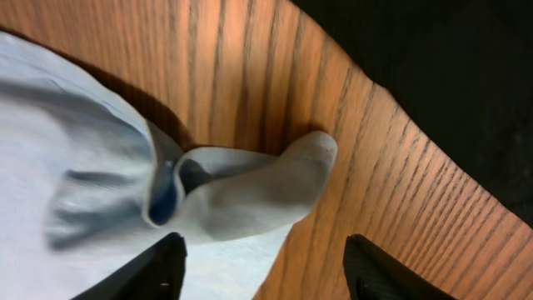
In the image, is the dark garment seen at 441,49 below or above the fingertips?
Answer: The dark garment seen at 441,49 appears above the fingertips in the image.
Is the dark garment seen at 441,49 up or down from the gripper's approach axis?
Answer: Go up.
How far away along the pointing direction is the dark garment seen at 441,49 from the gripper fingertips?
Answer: That'd be 2.3 cm.
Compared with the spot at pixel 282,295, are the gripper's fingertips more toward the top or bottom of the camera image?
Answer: The gripper's fingertips are nearer the top of the camera image than the spot at pixel 282,295.
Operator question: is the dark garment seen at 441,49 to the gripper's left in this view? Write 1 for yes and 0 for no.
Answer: 0
